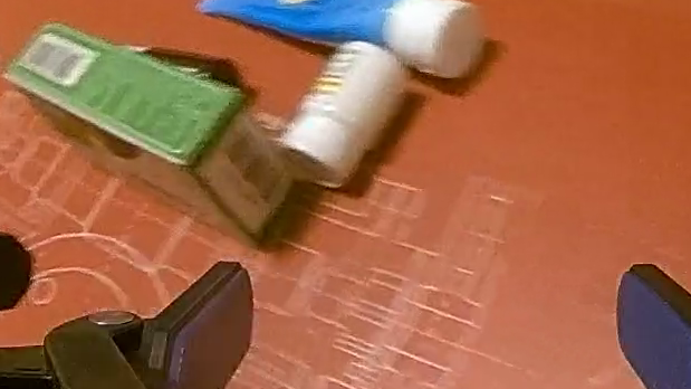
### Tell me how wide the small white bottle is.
2.9cm.

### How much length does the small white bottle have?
5.3cm.

